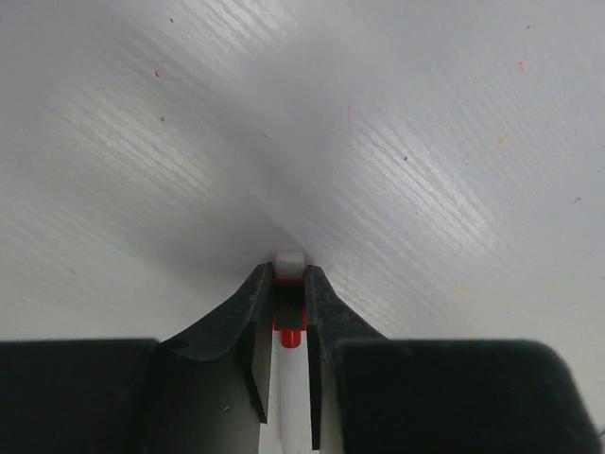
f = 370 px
Measured point to point, pixel <87, 71> and the thin white pen located at <288, 396> are 156 mm apart.
Seen from the camera, the thin white pen located at <288, 396> lies at a depth of 177 mm.
The 3D distance between pixel <358, 113> and pixel <112, 45> comes to 83 mm.
